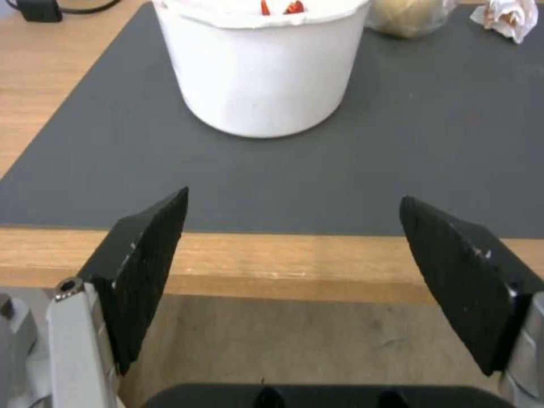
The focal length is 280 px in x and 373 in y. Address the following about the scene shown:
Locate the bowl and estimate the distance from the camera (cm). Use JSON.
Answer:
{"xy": [258, 62], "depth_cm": 19.5}

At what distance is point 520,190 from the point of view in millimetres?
225

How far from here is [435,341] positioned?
89.0cm

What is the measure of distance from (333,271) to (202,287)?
0.087 metres

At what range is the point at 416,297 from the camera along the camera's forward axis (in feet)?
0.607

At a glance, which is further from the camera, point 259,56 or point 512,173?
point 512,173

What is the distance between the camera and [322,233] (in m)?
0.199

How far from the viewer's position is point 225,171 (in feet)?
0.762

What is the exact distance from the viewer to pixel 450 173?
23.7 cm

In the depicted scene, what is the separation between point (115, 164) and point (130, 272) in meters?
0.178

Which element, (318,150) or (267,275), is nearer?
(267,275)

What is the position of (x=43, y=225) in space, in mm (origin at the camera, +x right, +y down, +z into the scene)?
(-161, 11, 194)

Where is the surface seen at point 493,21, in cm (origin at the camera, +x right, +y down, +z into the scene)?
(31.8, -19.6, 38.9)

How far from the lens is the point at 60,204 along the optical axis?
20.6 centimetres

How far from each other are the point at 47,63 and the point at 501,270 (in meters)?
0.446

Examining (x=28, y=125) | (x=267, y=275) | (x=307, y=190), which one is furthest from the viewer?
(x=28, y=125)

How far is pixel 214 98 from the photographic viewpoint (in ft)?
0.744

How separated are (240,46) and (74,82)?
0.762ft
